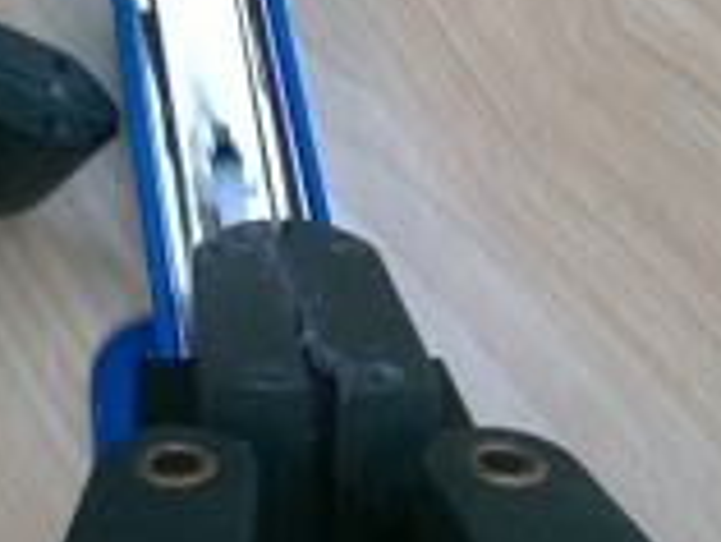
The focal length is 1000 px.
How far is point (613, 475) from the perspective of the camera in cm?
16.3

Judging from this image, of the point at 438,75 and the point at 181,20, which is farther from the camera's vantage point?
the point at 438,75

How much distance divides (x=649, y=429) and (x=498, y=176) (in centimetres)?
4.9

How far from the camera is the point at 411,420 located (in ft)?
0.252

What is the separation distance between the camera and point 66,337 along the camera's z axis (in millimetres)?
159

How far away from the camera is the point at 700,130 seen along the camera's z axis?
0.189m

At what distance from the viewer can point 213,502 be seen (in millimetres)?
65

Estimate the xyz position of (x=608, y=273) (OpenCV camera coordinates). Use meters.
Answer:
(0.040, 0.000, 0.176)

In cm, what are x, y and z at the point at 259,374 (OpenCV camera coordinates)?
(-0.8, 0.8, 7.7)

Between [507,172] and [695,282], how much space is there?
0.117ft

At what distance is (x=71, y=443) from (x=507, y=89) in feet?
0.326

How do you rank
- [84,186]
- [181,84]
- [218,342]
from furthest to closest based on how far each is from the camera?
[84,186]
[181,84]
[218,342]

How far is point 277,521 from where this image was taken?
79 millimetres

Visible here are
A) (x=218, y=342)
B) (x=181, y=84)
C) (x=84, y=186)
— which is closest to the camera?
(x=218, y=342)

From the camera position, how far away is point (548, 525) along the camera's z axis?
67 millimetres

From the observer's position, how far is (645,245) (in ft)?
0.586

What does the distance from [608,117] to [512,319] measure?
4.4 centimetres

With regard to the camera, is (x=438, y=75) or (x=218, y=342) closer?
(x=218, y=342)

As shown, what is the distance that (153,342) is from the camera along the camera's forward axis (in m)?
0.153

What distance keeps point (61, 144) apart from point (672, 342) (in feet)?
0.339

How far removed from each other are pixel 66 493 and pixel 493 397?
6.9 cm

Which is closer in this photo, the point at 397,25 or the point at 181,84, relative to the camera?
the point at 181,84

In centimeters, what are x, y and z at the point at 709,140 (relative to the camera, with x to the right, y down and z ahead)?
(6.0, -2.3, 18.8)
